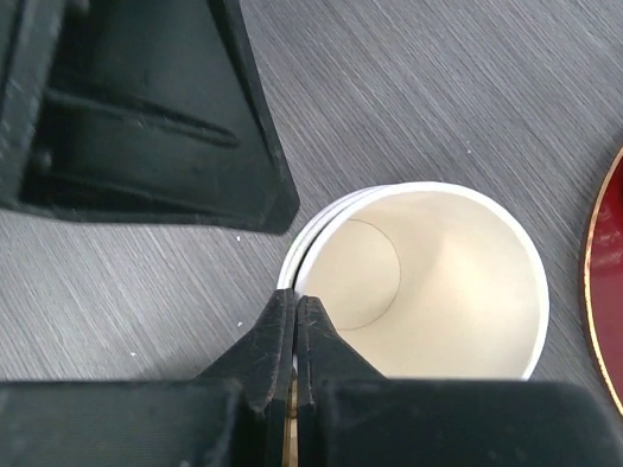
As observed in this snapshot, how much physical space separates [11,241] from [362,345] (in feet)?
0.84

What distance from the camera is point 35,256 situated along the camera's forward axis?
0.31 metres

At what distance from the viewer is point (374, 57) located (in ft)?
1.05

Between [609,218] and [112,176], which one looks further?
[609,218]

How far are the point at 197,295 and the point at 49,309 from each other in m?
0.10

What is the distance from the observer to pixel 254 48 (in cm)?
32.8

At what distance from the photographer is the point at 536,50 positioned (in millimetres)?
316

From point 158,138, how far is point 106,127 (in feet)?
0.04

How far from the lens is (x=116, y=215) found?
10.2cm

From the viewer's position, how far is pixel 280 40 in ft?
1.07

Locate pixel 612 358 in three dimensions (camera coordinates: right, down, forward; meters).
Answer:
(0.181, 0.075, 0.276)

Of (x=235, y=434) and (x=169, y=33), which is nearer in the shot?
(x=235, y=434)

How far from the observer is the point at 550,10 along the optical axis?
32.1cm

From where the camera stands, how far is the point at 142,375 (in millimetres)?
295

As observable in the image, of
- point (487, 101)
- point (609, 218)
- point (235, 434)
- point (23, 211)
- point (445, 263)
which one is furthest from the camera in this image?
point (487, 101)

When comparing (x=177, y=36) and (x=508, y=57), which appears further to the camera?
(x=508, y=57)

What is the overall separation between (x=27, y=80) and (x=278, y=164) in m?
0.07

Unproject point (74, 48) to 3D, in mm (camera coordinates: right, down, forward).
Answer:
(-45, -35, 88)

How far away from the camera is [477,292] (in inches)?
7.00

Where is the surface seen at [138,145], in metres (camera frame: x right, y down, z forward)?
(-0.039, -0.020, 0.103)

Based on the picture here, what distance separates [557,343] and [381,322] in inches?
5.46

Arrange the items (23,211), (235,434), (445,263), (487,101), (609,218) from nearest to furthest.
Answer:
1. (235,434)
2. (23,211)
3. (445,263)
4. (609,218)
5. (487,101)

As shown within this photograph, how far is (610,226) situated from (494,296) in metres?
0.17
